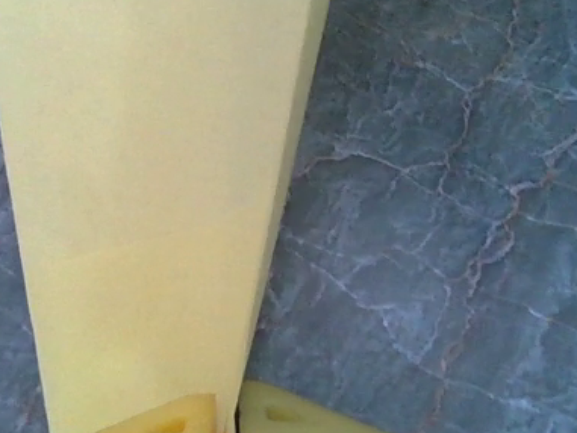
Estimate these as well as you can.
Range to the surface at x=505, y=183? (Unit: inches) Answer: 4.6 inches
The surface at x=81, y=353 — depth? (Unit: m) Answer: 0.099 metres
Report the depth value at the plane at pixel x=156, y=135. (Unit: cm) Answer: 11.3 centimetres
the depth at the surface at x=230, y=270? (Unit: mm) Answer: 106 millimetres
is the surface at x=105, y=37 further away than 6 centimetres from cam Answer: yep
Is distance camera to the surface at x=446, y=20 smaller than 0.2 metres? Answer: yep
